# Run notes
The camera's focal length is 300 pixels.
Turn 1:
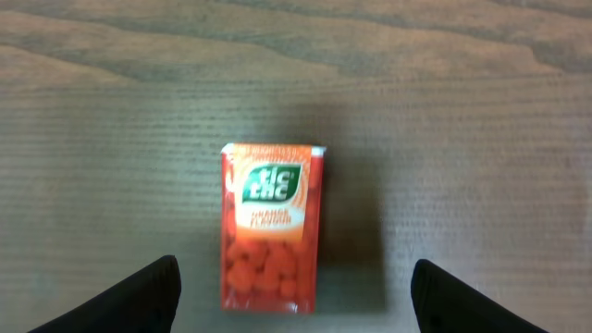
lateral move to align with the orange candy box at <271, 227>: left by 8 mm
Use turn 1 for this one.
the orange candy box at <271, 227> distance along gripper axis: 18 mm
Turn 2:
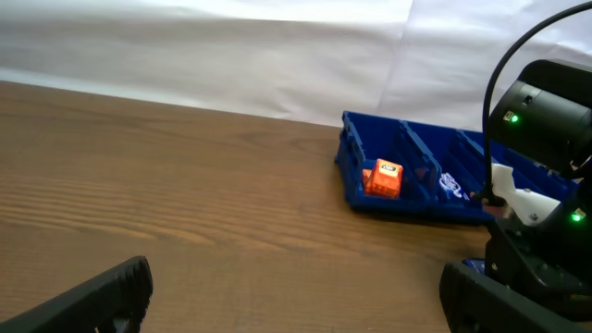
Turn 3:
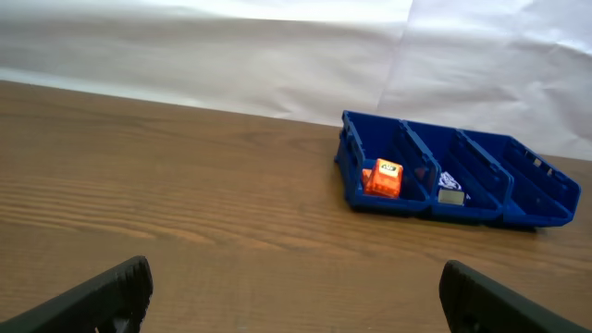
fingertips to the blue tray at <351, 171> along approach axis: 292 mm
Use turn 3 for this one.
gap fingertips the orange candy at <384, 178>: 322 mm
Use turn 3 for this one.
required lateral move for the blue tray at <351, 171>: right
